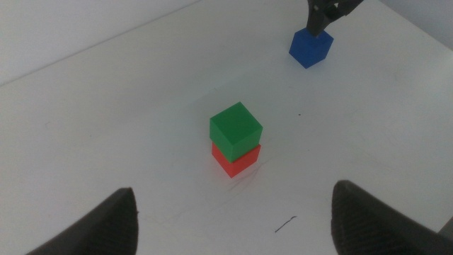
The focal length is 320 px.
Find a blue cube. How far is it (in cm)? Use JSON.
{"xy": [311, 47], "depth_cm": 58.4}
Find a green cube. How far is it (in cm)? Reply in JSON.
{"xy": [236, 125], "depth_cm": 40.8}
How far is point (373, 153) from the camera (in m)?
0.519
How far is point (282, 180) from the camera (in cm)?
48.9
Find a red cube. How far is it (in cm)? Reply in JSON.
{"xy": [238, 161], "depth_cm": 44.6}
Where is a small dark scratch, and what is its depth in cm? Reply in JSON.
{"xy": [280, 227], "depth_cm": 44.8}
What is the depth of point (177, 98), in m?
0.587
